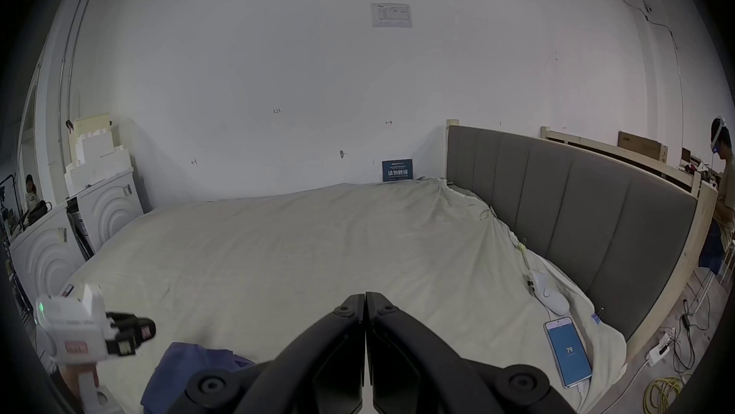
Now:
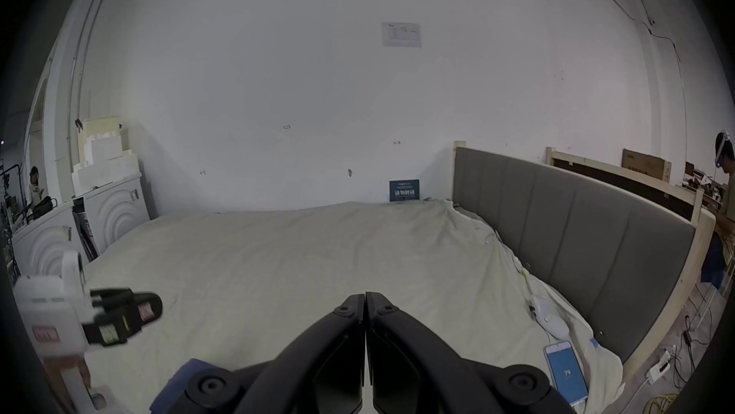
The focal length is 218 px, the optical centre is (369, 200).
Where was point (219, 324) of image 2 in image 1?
[211, 309]
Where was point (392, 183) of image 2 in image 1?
[385, 163]
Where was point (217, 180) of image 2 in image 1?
[209, 169]
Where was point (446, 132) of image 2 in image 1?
[438, 112]
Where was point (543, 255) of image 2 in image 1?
[540, 229]
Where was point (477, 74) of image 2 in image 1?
[469, 53]
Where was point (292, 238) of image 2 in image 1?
[284, 221]
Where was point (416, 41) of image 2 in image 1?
[406, 21]
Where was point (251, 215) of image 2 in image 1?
[244, 201]
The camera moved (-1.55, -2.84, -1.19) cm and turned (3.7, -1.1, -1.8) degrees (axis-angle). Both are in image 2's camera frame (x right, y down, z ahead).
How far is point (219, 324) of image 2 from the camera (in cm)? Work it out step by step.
In image 1: (211, 309)
Lens distortion: too large to triangulate
Depth by eye ≈ 39.8 cm
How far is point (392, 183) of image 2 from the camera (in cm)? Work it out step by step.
In image 1: (385, 163)
Lens distortion: small
Corrected for the turn = (385, 163) rotated by (-3.7, 1.1, 1.8) degrees = (390, 178)
Disparity in y = 178 − 183 = -5 px, too small to triangulate
Depth by eye ≈ 126.1 cm
